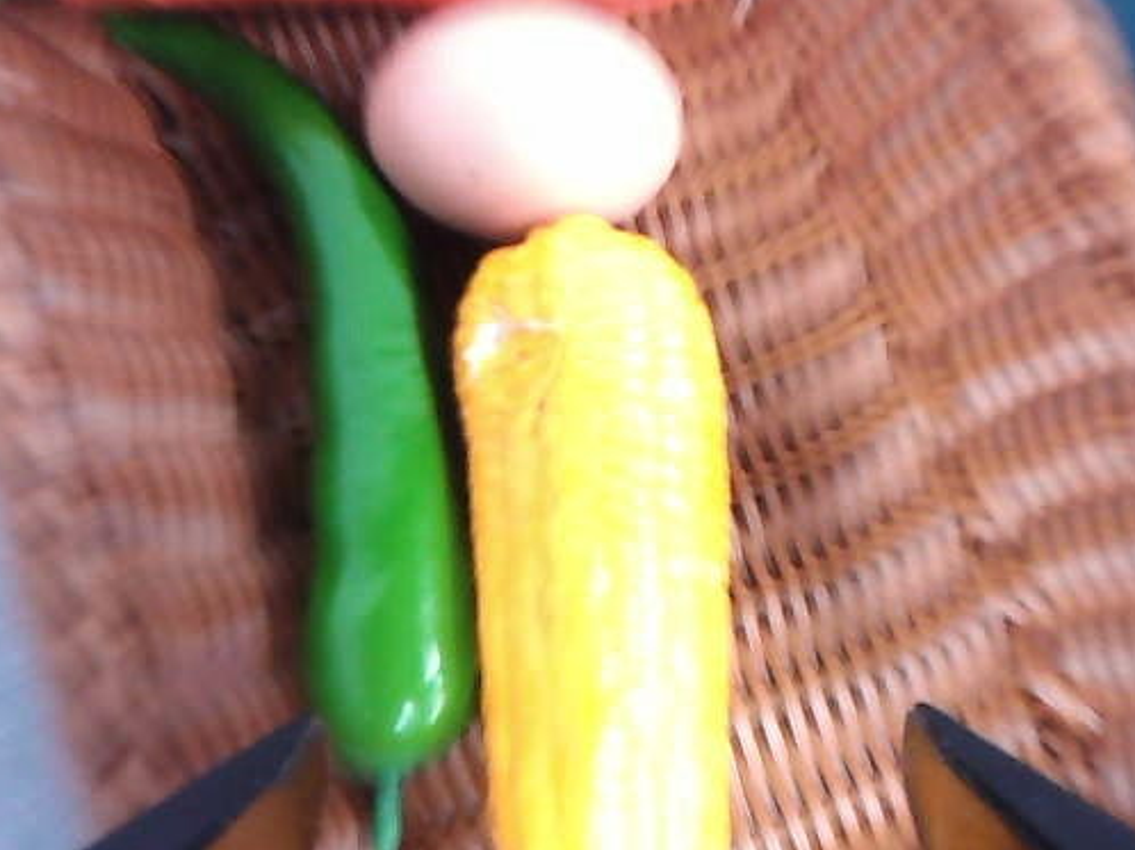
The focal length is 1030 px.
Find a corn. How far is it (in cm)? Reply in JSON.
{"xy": [589, 379], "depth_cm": 17.7}
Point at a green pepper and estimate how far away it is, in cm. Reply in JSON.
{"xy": [390, 602], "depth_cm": 18.3}
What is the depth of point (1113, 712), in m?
0.21
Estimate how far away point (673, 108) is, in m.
0.21
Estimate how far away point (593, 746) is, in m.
0.17
